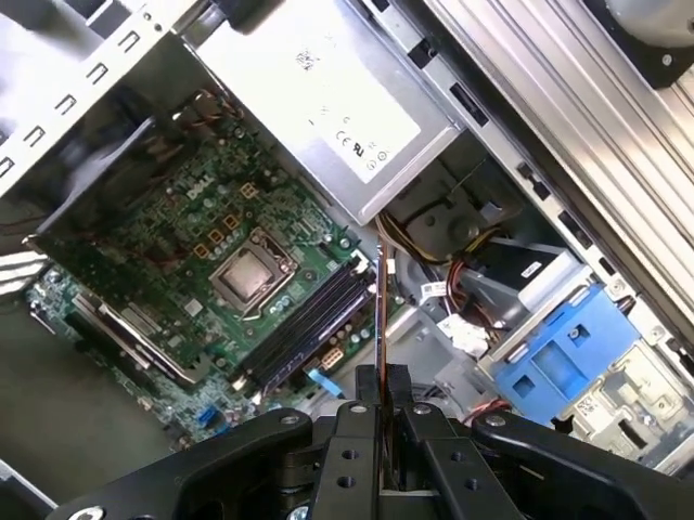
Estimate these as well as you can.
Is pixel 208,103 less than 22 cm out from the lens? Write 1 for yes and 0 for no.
0
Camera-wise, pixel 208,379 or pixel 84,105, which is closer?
Pixel 84,105, I think.
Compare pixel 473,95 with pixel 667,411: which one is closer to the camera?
Pixel 473,95 is closer.
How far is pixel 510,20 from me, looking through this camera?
The depth is 38.2 cm.
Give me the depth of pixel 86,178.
Maybe 23.0 cm.
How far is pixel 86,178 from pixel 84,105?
3.9 cm or so.
